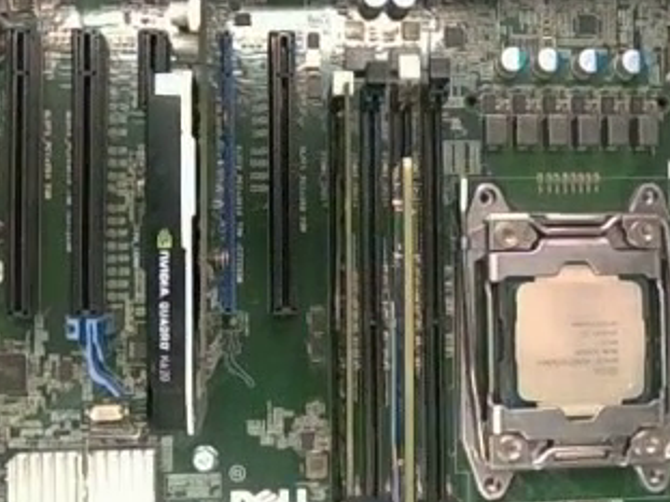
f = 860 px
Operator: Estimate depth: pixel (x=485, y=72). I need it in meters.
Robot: 0.283 meters
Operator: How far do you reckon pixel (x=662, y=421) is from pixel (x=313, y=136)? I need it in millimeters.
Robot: 148 millimeters
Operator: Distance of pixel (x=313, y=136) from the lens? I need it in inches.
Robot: 11.0 inches
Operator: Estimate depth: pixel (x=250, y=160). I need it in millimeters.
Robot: 277 millimeters
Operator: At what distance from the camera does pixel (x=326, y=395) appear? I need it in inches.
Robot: 11.0 inches
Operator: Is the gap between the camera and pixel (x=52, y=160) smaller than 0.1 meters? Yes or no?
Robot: no
